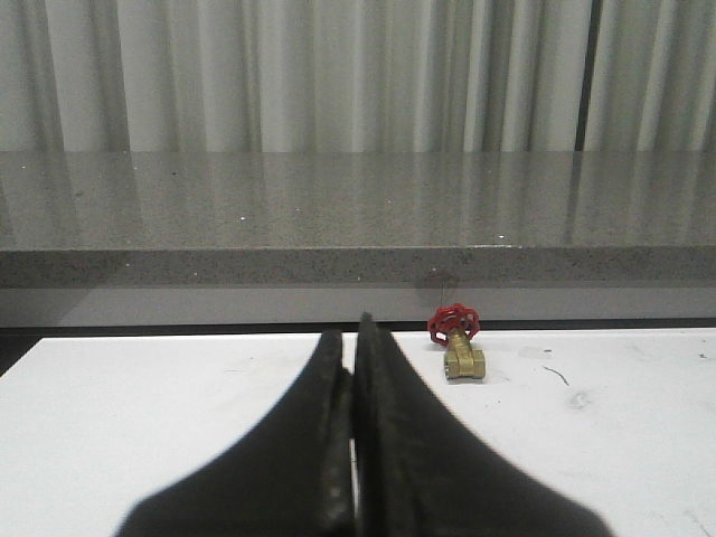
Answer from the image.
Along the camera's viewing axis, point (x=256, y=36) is 1120 millimetres out.
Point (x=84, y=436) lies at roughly 424 millimetres from the camera.
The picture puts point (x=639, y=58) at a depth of 1140 millimetres.
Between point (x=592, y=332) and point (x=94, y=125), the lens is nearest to point (x=592, y=332).
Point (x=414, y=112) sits 1153 millimetres from the camera.
